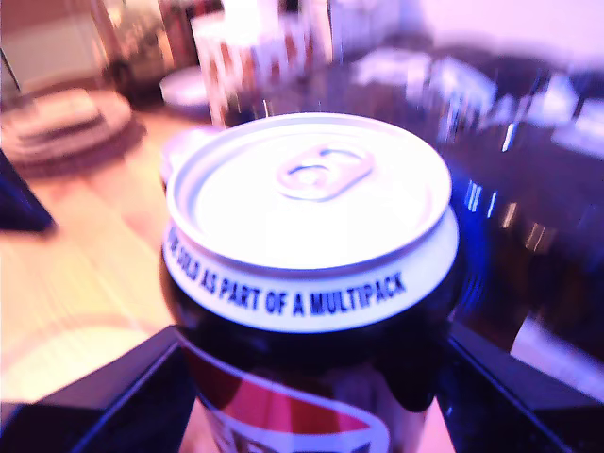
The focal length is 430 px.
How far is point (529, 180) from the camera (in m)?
0.22
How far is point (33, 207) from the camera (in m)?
0.21
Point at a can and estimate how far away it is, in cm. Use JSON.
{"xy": [311, 273], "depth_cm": 6.6}
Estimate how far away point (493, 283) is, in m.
0.22
